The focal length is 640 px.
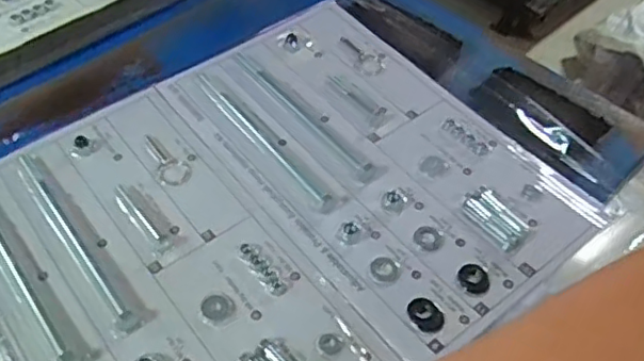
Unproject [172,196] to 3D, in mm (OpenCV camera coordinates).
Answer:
(-139, 15, 592)

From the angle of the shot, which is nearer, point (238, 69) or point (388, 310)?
point (388, 310)

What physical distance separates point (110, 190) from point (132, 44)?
25.2 cm

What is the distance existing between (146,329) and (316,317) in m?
0.135

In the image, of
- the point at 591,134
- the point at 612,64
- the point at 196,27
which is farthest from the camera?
the point at 612,64

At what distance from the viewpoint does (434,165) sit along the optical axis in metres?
0.628

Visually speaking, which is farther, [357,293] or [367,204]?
[367,204]

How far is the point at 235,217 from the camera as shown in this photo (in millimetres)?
579

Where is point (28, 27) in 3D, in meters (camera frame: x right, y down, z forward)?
(-0.351, -0.183, 0.763)

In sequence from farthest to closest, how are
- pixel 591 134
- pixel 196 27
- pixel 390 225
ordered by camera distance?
1. pixel 196 27
2. pixel 591 134
3. pixel 390 225

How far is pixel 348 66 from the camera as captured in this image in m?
0.717

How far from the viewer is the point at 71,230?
56.5 centimetres

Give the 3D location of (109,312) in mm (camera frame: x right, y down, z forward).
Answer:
(-171, 106, 512)

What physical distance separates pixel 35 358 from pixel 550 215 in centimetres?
45.4

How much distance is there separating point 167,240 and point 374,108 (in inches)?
10.13

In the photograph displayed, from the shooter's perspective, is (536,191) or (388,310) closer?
(388,310)

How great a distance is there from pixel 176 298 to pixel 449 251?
236mm

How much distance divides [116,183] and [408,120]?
0.300 m

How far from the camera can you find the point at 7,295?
524 millimetres

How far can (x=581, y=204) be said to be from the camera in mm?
606

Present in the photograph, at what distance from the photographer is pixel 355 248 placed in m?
0.561

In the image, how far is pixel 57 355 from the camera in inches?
19.19

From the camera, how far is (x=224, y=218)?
22.76 inches
